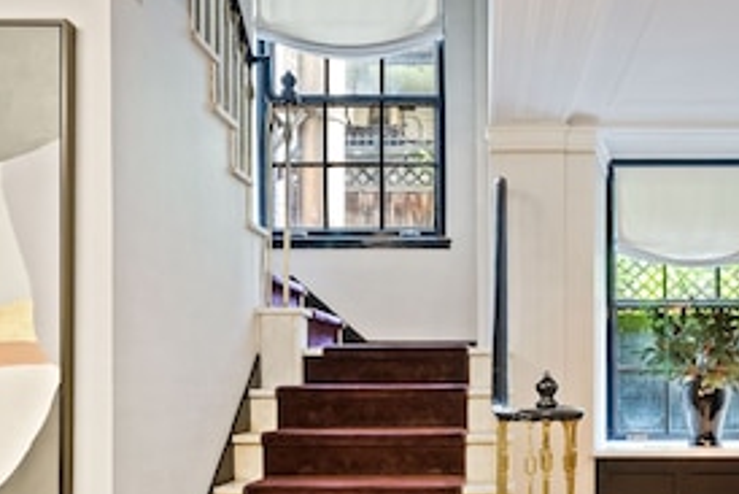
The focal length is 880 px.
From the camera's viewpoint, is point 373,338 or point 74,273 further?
point 373,338

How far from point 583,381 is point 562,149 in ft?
4.24

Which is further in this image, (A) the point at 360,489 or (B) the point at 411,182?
(B) the point at 411,182

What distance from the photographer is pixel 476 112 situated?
626 cm

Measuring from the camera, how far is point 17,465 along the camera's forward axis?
2.72 metres

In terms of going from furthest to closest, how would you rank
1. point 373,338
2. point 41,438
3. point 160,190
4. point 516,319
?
1. point 373,338
2. point 516,319
3. point 160,190
4. point 41,438

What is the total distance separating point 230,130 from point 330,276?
7.31 feet

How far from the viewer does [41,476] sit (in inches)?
107

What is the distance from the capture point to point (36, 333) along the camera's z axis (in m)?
2.78

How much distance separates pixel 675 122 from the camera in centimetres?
497

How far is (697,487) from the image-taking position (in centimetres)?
462

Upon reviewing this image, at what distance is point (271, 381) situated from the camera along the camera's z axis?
4.37 m

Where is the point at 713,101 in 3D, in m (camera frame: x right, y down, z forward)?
(1.85, -0.78, 4.66)

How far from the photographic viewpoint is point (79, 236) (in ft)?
9.31

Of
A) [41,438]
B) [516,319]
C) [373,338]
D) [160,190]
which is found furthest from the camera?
[373,338]

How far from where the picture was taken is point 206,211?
12.2ft

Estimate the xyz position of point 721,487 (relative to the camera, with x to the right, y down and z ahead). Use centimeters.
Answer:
(198, 134, 460)

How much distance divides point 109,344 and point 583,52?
7.65ft

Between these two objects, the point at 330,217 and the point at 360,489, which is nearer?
the point at 360,489

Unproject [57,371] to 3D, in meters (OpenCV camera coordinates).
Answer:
(-0.92, 0.39, 2.76)

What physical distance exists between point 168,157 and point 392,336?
3.05 metres

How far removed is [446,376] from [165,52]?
2.18 meters

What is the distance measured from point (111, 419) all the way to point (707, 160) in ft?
14.0
